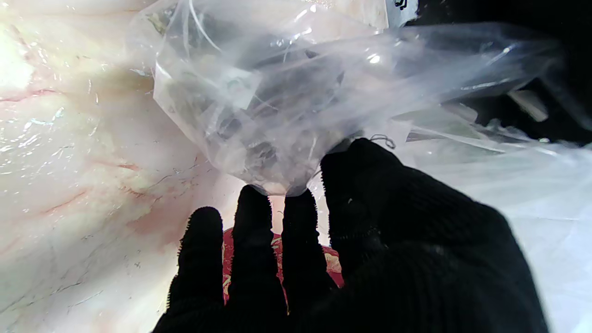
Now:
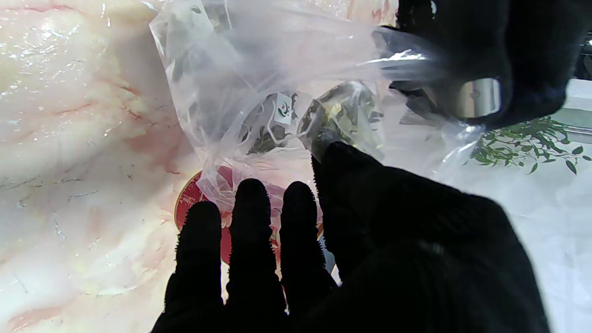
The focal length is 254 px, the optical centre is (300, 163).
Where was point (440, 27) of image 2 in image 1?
moved
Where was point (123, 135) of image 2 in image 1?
[125, 219]
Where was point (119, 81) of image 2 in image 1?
[114, 160]
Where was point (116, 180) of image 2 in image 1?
[122, 272]
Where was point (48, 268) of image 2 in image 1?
out of view
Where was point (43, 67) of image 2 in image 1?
[25, 162]
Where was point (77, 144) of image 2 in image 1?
[72, 241]
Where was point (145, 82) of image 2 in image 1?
[144, 154]
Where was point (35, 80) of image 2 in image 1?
[16, 179]
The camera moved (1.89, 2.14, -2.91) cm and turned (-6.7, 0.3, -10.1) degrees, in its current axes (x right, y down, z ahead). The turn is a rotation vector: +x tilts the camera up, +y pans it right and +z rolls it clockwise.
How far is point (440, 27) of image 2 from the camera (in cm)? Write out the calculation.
In image 1: it moved, so can't triangulate
Depth by eye ≈ 10.4 cm
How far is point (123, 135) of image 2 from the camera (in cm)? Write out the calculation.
In image 1: (125, 219)
Lens distortion: small
Without the rotation = (125, 219) rotated by (6.7, -0.3, 10.1) degrees = (121, 158)
Disparity in y = 158 - 135 = 23 px
Pixels from centre = 158 - 163 = -5 px
Depth = (focal length × move down - pixels from centre × move ahead) / disparity = (254 × 2.14 - (-5) × (-2.91)) / 23 = (543.56 - 14.55) / 23 = 529.01 / 23 = 23.0 cm
